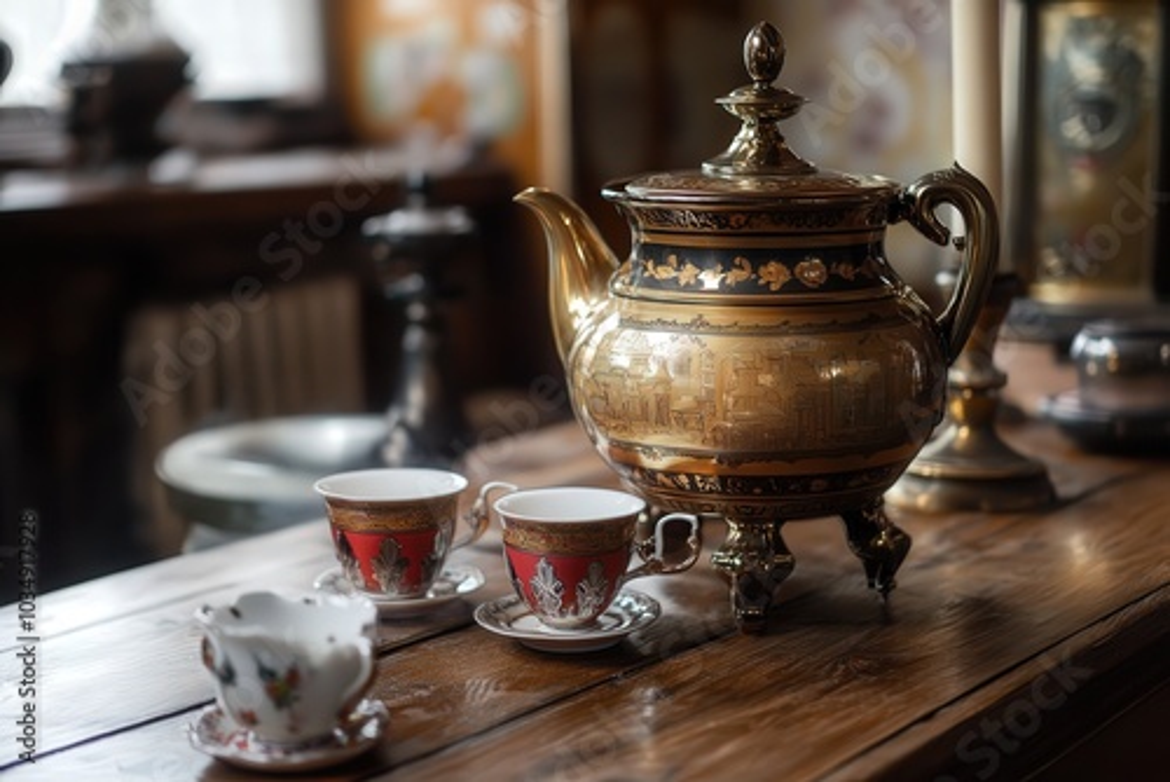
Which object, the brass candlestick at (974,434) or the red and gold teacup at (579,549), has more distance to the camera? The brass candlestick.
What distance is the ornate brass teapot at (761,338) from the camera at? 1.29 m.
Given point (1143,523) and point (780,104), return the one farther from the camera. Point (1143,523).
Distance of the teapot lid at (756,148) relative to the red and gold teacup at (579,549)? 0.23 m.
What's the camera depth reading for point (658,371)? 1.30 m.
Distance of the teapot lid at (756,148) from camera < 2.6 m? Yep.
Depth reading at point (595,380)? 1.34 m.
